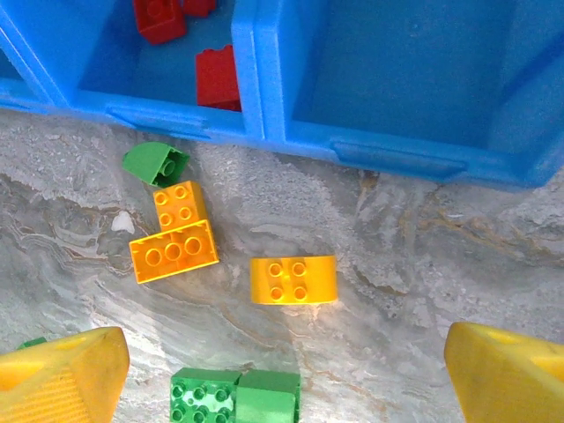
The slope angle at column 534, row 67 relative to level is 89 deg.
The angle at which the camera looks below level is 78 deg.
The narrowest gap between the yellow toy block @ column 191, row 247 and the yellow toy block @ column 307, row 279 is 0.023 metres.
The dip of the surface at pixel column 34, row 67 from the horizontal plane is 63 deg.
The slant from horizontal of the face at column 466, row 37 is 1 deg.
